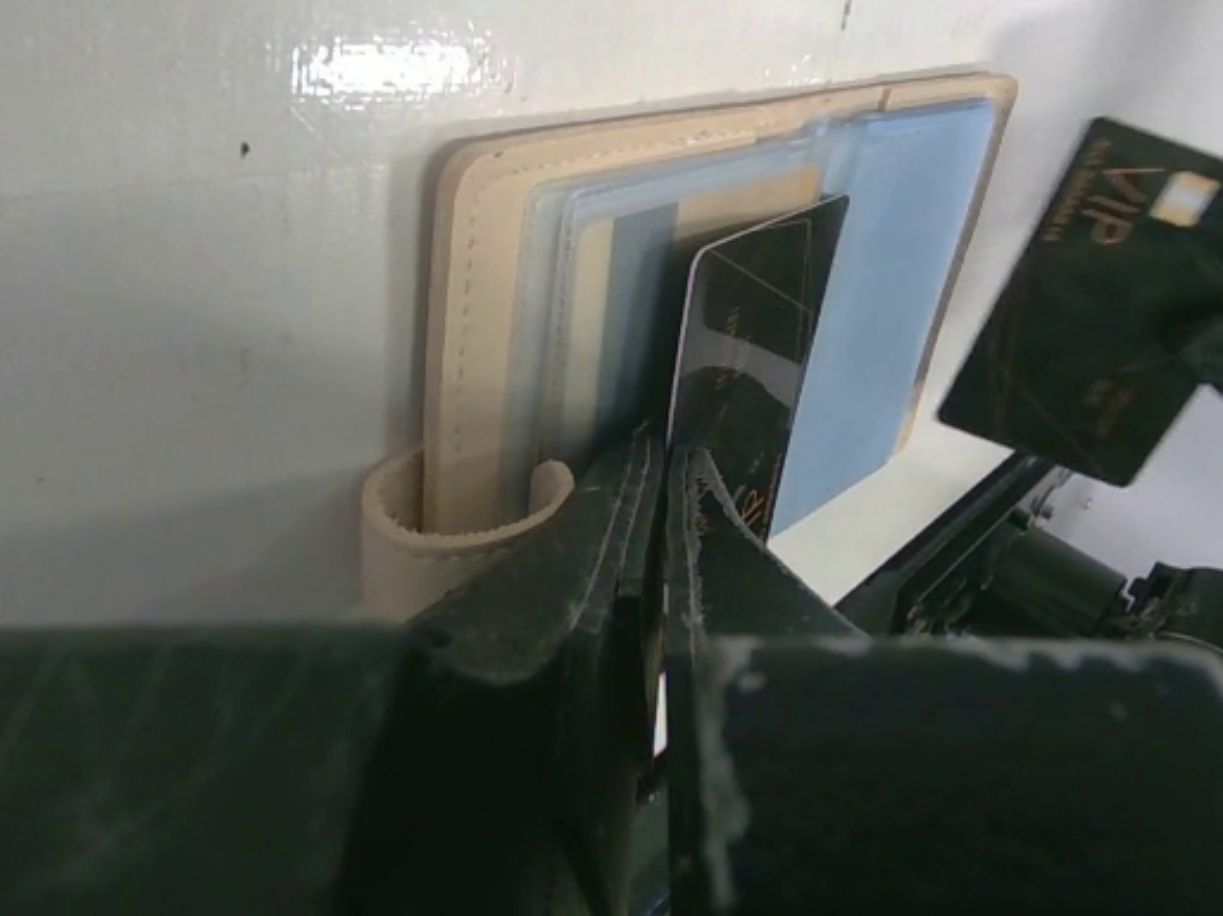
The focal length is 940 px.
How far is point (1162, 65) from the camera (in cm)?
34.2
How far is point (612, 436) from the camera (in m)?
0.15
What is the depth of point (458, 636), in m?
0.07
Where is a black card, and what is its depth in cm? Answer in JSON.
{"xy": [1159, 236], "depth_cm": 21.3}
